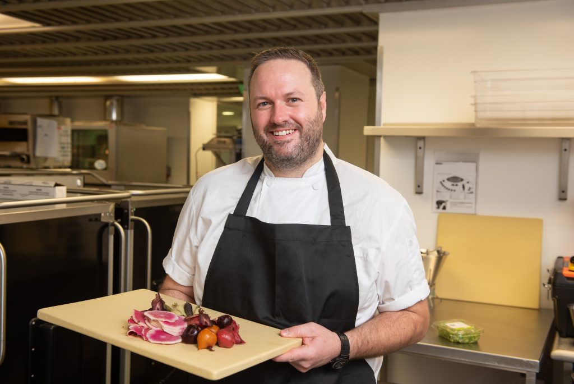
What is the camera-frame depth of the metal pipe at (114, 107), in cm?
716.4
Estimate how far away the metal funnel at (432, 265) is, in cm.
247.1
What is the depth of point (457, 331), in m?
2.080
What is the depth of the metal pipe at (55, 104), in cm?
746.9
